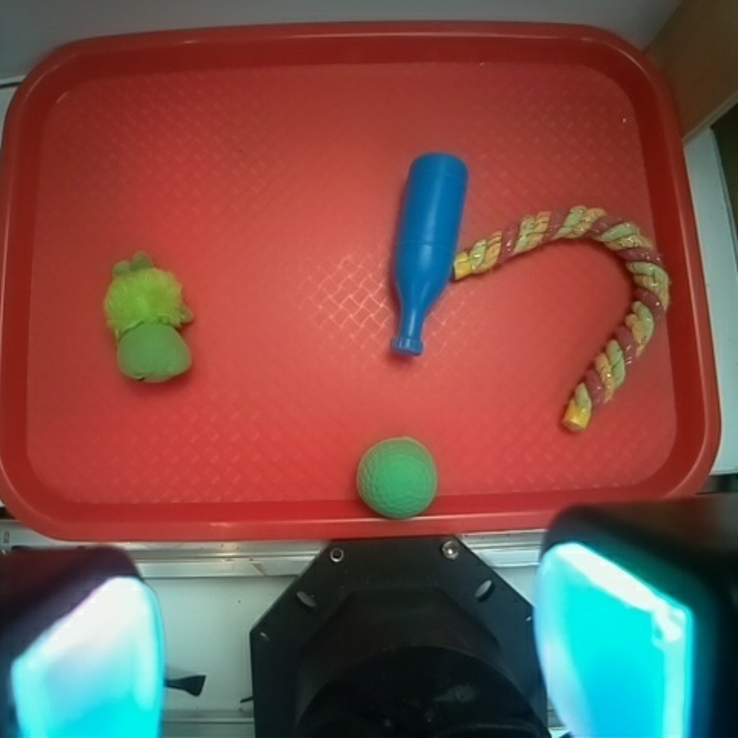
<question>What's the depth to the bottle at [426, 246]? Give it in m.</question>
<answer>0.267 metres, roughly.</answer>
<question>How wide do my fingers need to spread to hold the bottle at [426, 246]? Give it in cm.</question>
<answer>roughly 3.2 centimetres</answer>
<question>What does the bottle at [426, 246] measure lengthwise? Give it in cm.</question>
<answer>Around 11.0 centimetres long.</answer>
